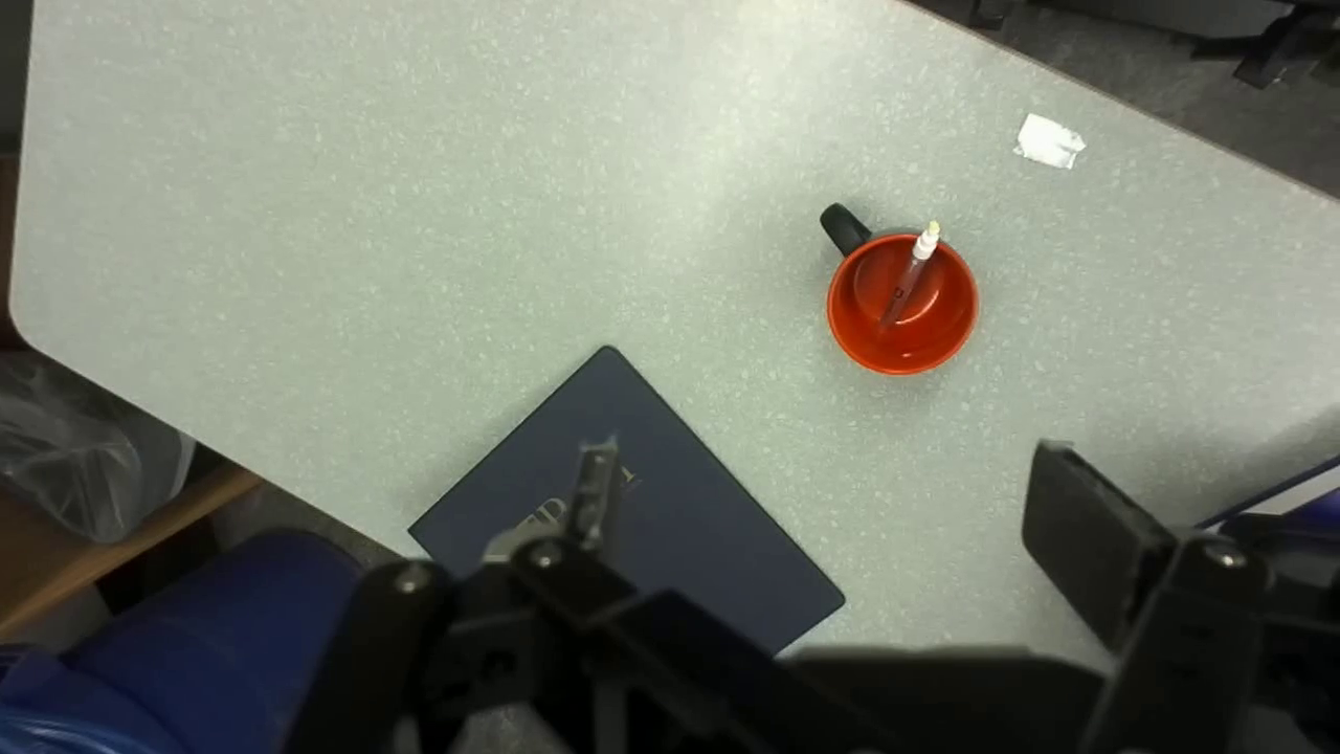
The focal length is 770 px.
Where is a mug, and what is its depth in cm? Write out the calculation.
Pixel: (909, 347)
Edges: (863, 365), (910, 233)
Apparent span = √((910 − 863)² + (365 − 233)²) = 140 px
Actual span ≈ 9.8 cm
Depth = focal length × actual span / apparent span = 770 × 9.8 / 140 = 53.9 cm
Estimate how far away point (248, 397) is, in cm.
74.6
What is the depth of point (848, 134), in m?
0.533
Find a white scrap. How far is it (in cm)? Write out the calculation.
Pixel: (1049, 142)
Edges: (1020, 131), (1076, 153)
Apparent span = √((1076 − 1020)² + (153 − 131)²) = 60 px
Actual span ≈ 3.8 cm
Depth = focal length × actual span / apparent span = 770 × 3.8 / 60 = 48.8 cm
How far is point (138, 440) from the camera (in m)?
1.118
